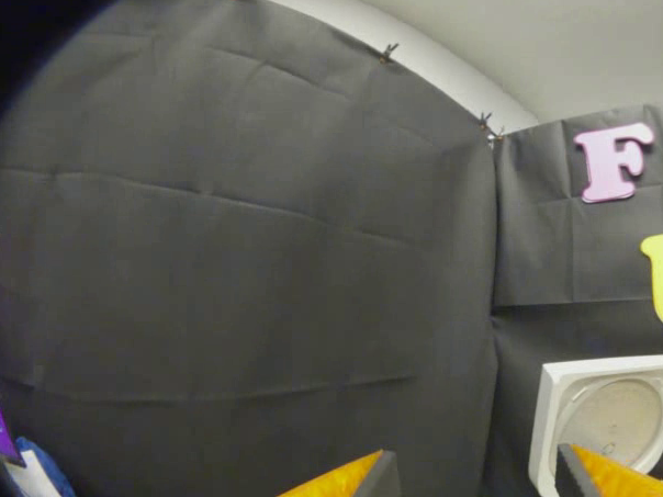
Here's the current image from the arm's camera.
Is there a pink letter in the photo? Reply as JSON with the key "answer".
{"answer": "yes"}
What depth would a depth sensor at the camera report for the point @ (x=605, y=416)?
318 millimeters
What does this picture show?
A wide-angle view of a creased dark cloth backdrop held up by clips, with colourful letter shapes and a white square-framed object on the right and orange-and-grey gripper tips at the bottom.
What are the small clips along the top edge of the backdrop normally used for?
They are normally used to hold fabric or other material in place.
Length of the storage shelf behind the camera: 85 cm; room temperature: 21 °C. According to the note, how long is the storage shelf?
The storage shelf is 85 cm long.
